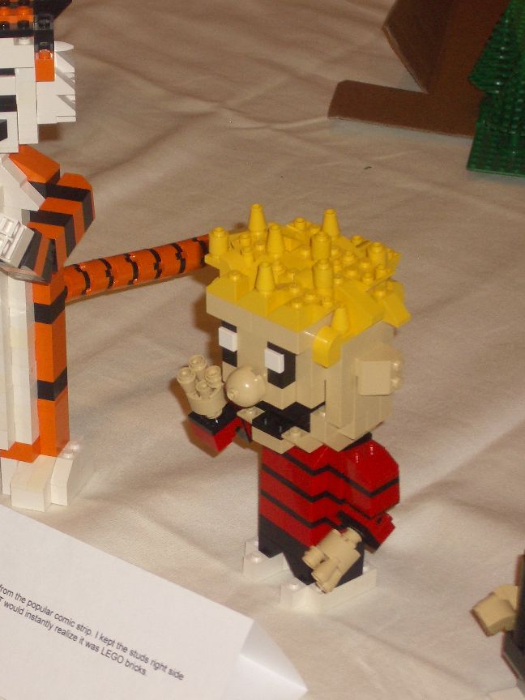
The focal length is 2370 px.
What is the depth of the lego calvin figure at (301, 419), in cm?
97.6
